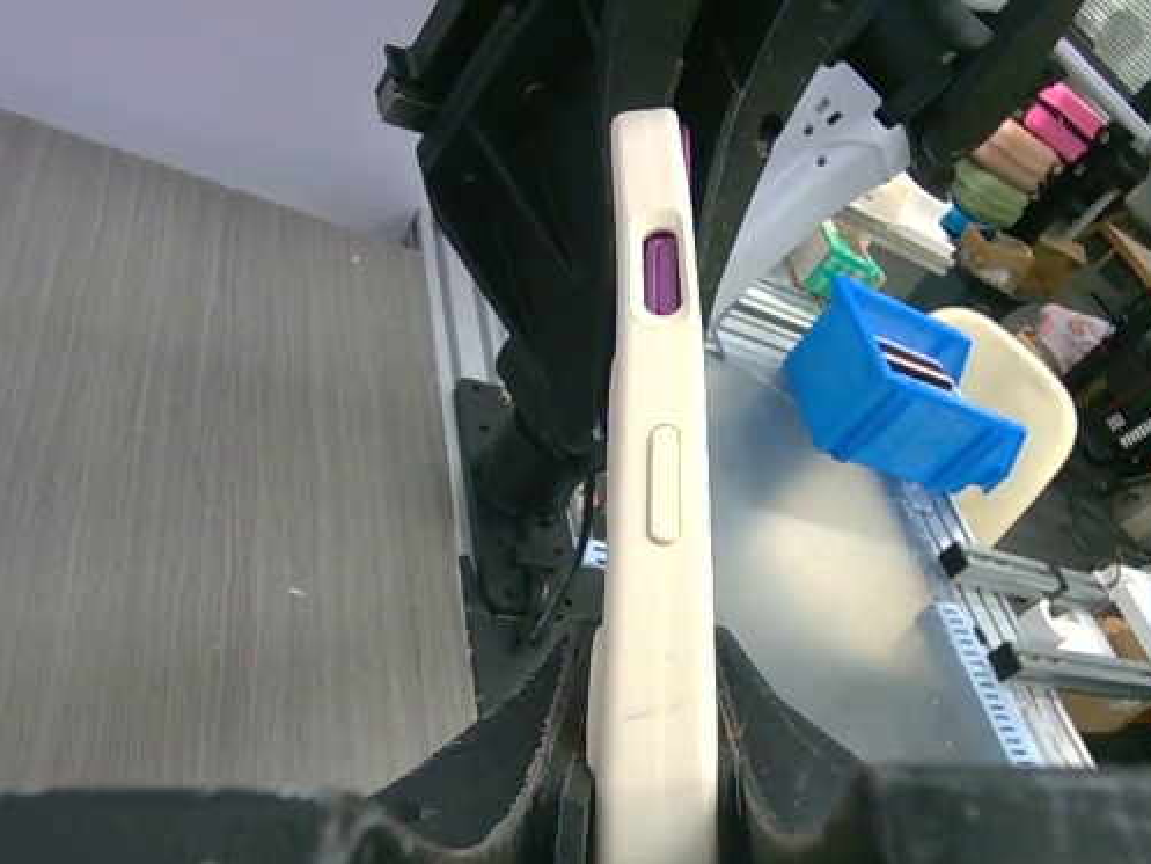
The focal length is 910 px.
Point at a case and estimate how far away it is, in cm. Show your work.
Location: (661, 496)
Edge pixels: (605, 590), (712, 589)
Apparent size = sqrt((712 - 605)^2 + (590 - 589)^2) = 107 px
Real size ≈ 1.1 cm
Depth = focal length * real size / apparent size = 910 * 1.1 / 107 = 9.4 cm
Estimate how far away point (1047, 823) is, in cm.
3.3
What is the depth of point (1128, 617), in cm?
97.2
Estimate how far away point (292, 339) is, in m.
0.599
